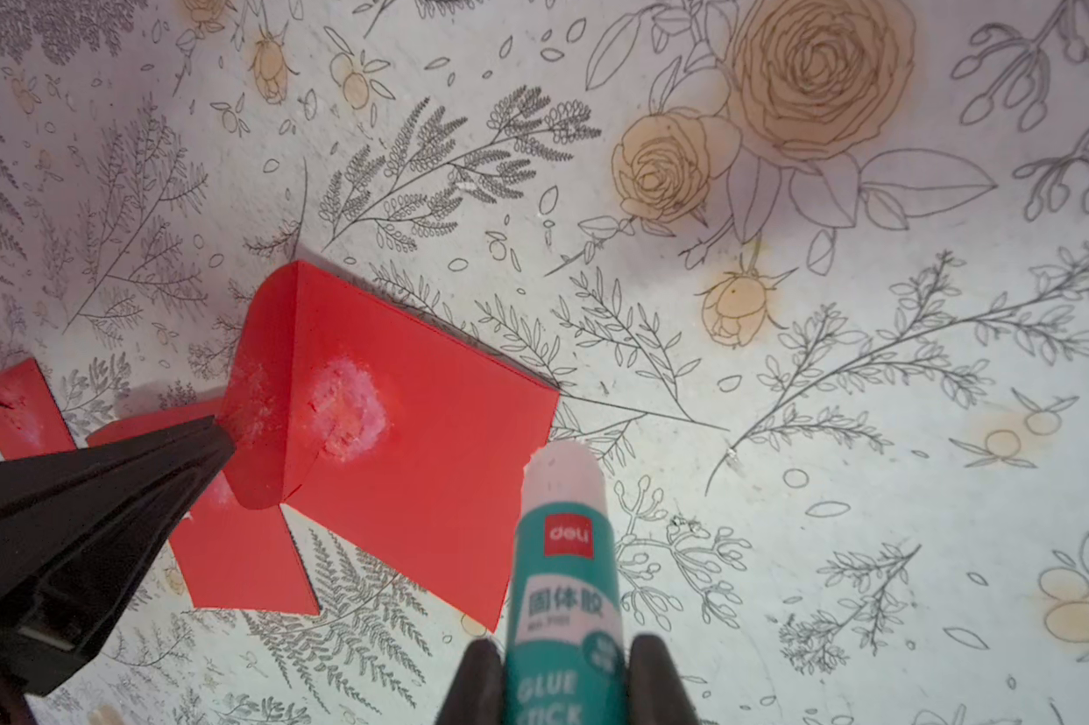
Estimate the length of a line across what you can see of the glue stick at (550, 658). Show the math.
Physical span ~ 1.7 cm
Edges: (505, 658), (623, 658)
Span in the image = 623 - 505 = 118 px
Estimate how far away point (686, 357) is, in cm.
17.0
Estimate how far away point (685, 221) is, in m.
0.159
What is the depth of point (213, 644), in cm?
35.7
